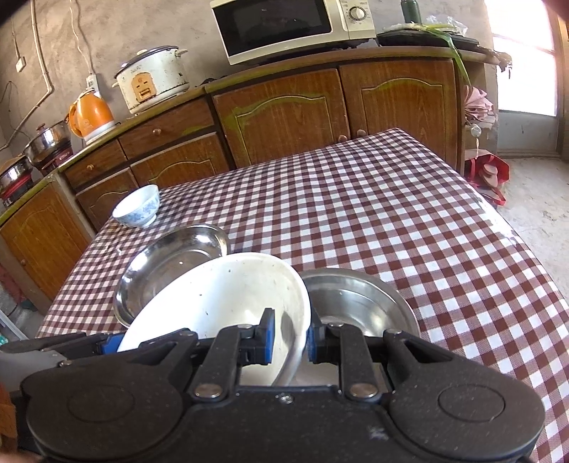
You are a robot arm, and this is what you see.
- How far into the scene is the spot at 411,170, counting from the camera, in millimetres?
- About 467 millimetres.
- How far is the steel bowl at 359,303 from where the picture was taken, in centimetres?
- Its depth is about 25.0 centimetres.
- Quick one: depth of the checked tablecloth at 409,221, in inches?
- Roughly 14.2 inches from the viewpoint.
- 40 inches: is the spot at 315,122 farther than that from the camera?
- no
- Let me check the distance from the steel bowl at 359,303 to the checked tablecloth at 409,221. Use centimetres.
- About 18.3 centimetres apart.
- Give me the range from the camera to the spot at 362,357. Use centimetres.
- Estimated at 7.1 centimetres.
